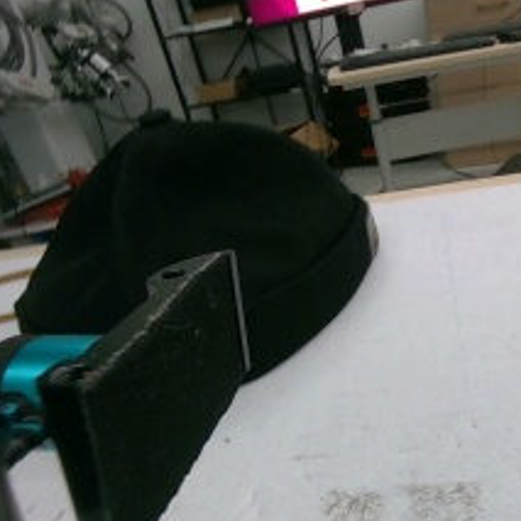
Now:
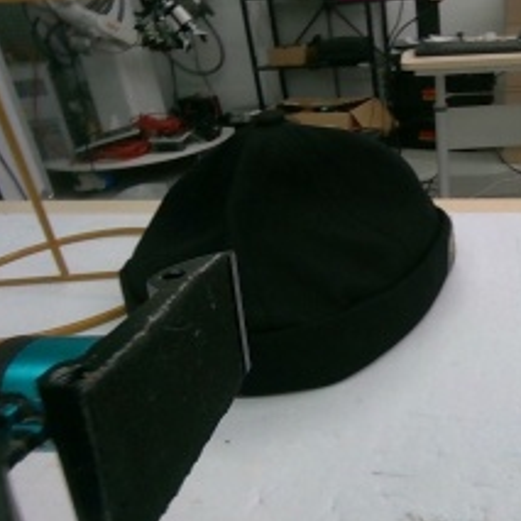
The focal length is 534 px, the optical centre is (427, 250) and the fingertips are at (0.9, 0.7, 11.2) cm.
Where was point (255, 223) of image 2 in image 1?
[149, 227]
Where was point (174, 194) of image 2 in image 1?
[66, 213]
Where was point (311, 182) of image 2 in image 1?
[209, 179]
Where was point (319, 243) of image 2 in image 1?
[224, 239]
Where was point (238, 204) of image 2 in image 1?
[125, 207]
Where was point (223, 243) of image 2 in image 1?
[115, 251]
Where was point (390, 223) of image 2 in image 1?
[299, 211]
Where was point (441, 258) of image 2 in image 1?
[360, 240]
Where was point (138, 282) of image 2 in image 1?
[36, 312]
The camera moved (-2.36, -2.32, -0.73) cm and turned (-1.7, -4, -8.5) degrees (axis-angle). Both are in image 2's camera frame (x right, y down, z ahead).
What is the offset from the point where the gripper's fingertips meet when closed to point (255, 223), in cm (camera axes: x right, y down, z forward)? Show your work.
Same point in image 1: (149, 227)
Lens distortion: small
With the camera's turn undone = (149, 227) rotated by (1.7, 4, 8.5) degrees = (201, 175)
Parallax in x = 201 - 255 = -54 px
Pixels from centre = 201 - 427 = -226 px
Depth = (focal length × move right - pixels from centre × move ahead) / parallax = (534 × (-2.36) - (-226) × (-0.73)) / (-54) = (-1260.24 - 164.98) / (-54) = -1425.22 / (-54) = 26.4 cm
Right of the camera = (x - centre x) × depth / focal length = (255 - 427) × 26.4 / 534 = -8.5 cm
Down from the camera = (y - centre y) × depth / focal length = (223 - 250) × 26.4 / 534 = -1.3 cm
From the fingertips = (right, down, depth) - fingertips = (-8.5, -1.3, 26.4) - (0.9, 0.7, 11.2) = (-9.4, -2.0, 15.2) cm
Between the fingers? no
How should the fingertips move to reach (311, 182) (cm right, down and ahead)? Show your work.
Same point in image 1: (209, 179)
Lens distortion: small
With the camera's turn undone = (209, 179) rotated by (1.7, 4, 8.5) degrees = (264, 137)
Parallax in x = 264 - 311 = -47 px
Pixels from centre = 264 - 427 = -163 px
Depth = (focal length × move right - pixels from centre × move ahead) / parallax = (534 × (-2.36) - (-163) × (-0.73)) / (-47) = (-1260.24 - 118.99) / (-47) = -1379.23 / (-47) = 29.3 cm
Right of the camera = (x - centre x) × depth / focal length = (311 - 427) × 29.3 / 534 = -6.4 cm
Down from the camera = (y - centre y) × depth / focal length = (182 - 250) × 29.3 / 534 = -3.7 cm
From the fingertips = (right, down, depth) - fingertips = (-6.4, -3.7, 29.3) - (0.9, 0.7, 11.2) = (-7.3, -4.4, 18.1) cm
Between the fingers? no
